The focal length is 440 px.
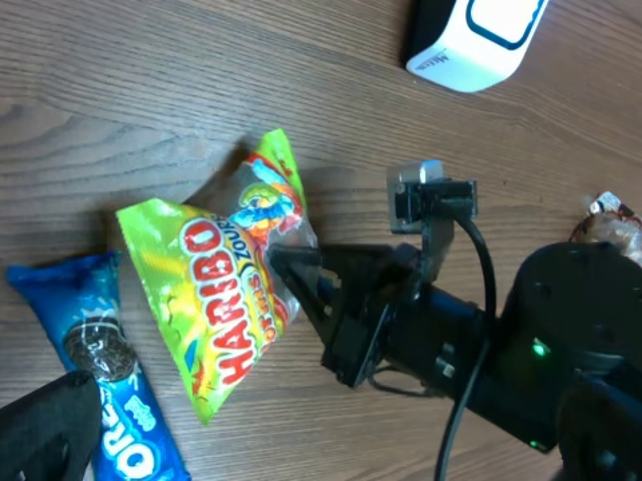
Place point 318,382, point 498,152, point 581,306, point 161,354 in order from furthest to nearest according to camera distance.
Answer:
point 498,152
point 318,382
point 161,354
point 581,306

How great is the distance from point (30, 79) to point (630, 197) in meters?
0.690

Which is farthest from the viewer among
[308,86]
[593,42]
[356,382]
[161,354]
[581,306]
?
[593,42]

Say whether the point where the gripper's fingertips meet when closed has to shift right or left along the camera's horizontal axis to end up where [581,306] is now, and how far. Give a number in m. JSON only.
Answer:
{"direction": "right", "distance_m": 0.109}

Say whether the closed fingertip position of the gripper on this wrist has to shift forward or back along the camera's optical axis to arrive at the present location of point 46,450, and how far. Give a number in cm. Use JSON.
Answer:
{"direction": "back", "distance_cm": 1.9}

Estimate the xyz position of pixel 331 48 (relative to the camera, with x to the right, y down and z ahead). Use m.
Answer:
(0.008, -0.157, 0.355)

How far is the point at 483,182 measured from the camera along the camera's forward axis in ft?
1.491

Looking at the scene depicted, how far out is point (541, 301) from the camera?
0.181 meters

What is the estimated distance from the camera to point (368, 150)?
38.3cm

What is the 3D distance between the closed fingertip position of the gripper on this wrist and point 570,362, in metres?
0.126

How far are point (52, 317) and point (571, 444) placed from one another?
267 millimetres

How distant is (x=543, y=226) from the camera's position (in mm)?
510

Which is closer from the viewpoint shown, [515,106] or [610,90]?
[515,106]

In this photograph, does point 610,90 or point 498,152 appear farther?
point 610,90

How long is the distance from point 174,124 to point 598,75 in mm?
512

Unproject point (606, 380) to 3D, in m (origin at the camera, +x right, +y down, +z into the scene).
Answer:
(0.112, 0.055, 0.168)

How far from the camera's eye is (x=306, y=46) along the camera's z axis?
34.5cm

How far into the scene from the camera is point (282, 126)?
0.343 metres

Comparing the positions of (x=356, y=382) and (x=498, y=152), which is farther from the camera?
(x=498, y=152)

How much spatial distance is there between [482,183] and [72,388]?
0.439m

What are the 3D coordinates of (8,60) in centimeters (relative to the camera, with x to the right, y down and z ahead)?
(-18.6, -10.7, 25.7)

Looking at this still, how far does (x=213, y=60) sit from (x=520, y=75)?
333 mm

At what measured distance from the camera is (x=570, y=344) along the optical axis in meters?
0.168

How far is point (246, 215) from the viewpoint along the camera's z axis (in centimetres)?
29.0

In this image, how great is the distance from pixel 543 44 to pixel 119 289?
49.1 centimetres

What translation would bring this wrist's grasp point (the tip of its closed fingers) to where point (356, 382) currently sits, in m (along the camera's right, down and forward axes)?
(0.021, 0.048, 0.153)

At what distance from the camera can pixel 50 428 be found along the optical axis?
0.075m
